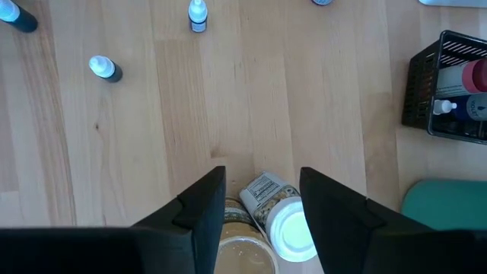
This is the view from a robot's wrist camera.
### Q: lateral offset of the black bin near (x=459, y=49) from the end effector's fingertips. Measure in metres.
Right: 0.237 m.

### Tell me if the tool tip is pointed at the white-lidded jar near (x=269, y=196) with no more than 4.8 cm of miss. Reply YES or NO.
NO.

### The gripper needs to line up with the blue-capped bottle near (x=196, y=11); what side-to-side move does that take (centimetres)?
Left: 5.3 cm.

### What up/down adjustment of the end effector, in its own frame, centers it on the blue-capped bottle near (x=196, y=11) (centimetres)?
Up: 8.4 cm.

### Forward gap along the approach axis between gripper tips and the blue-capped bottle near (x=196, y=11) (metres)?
Around 0.158 m.

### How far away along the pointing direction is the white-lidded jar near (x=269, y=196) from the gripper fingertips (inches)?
Around 3.3 in.

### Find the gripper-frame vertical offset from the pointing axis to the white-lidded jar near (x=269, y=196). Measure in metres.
Down: 0.067 m.

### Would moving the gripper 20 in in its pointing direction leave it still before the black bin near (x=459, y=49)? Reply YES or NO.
NO.

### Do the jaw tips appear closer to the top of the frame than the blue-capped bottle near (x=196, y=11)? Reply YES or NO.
NO.

